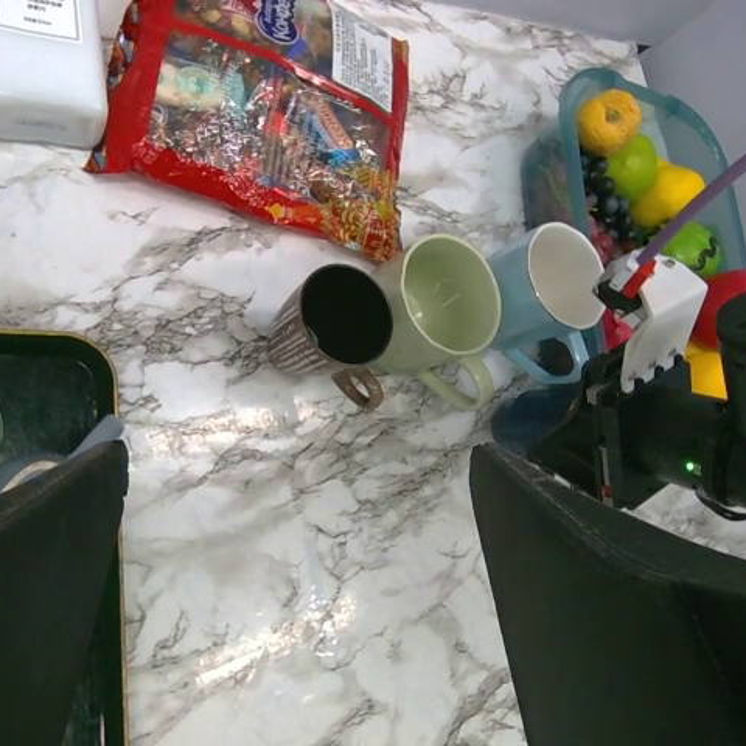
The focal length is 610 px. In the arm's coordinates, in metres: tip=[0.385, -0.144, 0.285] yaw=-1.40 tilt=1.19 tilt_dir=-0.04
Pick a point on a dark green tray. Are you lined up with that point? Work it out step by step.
Dark green tray: pixel (36, 372)
Where the gripper would land if lowered vertically: (118, 511)
Error right in the image ≈ -0.056 m
Error up in the image ≈ 0.081 m
Image right, in the arm's axes = (cos(yaw), sin(yaw)) = (cos(-1.40), sin(-1.40)) = (0.170, -0.985)
Image up, in the arm's axes = (-sin(yaw), cos(yaw)) = (0.985, 0.170)
Move = error right * image right + error up * image up = -0.056 * (0.170, -0.985) + 0.081 * (0.985, 0.170) = (0.070, 0.069) m
Target = tip + move = (0.385, -0.144) + (0.070, 0.069) = (0.455, -0.075) m
Distance to move = sqrt(0.070^2 + 0.069^2) = 0.098 m
Lined up (within 0.02 m)? 0.098 >= 0.02, so no
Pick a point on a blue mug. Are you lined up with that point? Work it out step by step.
Blue mug: pixel (547, 272)
Where the gripper would land if lowered vertically: (118, 511)
Error right in the image ≈ 0.305 m
Error up in the image ≈ 0.191 m
Image right, in the arm's axes = (cos(yaw), sin(yaw)) = (cos(-1.40), sin(-1.40)) = (0.170, -0.985)
Image up, in the arm's axes = (-sin(yaw), cos(yaw)) = (0.985, 0.170)
Move = error right * image right + error up * image up = 0.305 * (0.170, -0.985) + 0.191 * (0.985, 0.170) = (0.240, -0.268) m
Target = tip + move = (0.385, -0.144) + (0.240, -0.268) = (0.625, -0.412) m
Distance to move = sqrt(0.240^2 + (-0.268)^2) = 0.360 m
Lined up (within 0.02 m)? 0.360 >= 0.02, so no
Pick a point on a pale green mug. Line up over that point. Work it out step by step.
Pale green mug: pixel (440, 288)
Where the gripper would land if lowered vertically: (118, 511)
Error right in the image ≈ 0.223 m
Error up in the image ≈ 0.175 m
Image right, in the arm's axes = (cos(yaw), sin(yaw)) = (cos(-1.40), sin(-1.40)) = (0.170, -0.985)
Image up, in the arm's axes = (-sin(yaw), cos(yaw)) = (0.985, 0.170)
Move = error right * image right + error up * image up = 0.223 * (0.170, -0.985) + 0.175 * (0.985, 0.170) = (0.210, -0.190) m
Target = tip + move = (0.385, -0.144) + (0.210, -0.190) = (0.595, -0.334) m
Distance to move = sqrt(0.210^2 + (-0.190)^2) = 0.283 m
Lined up to begin with (within 0.02 m)? 0.283 >= 0.02, so no
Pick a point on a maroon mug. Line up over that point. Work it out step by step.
Maroon mug: pixel (334, 325)
Where the gripper would land if lowered vertically: (118, 511)
Error right in the image ≈ 0.133 m
Error up in the image ≈ 0.131 m
Image right, in the arm's axes = (cos(yaw), sin(yaw)) = (cos(-1.40), sin(-1.40)) = (0.170, -0.985)
Image up, in the arm's axes = (-sin(yaw), cos(yaw)) = (0.985, 0.170)
Move = error right * image right + error up * image up = 0.133 * (0.170, -0.985) + 0.131 * (0.985, 0.170) = (0.152, -0.109) m
Target = tip + move = (0.385, -0.144) + (0.152, -0.109) = (0.537, -0.253) m
Distance to move = sqrt(0.152^2 + (-0.109)^2) = 0.187 m
Lined up to begin with (within 0.02 m)? 0.187 >= 0.02, so no
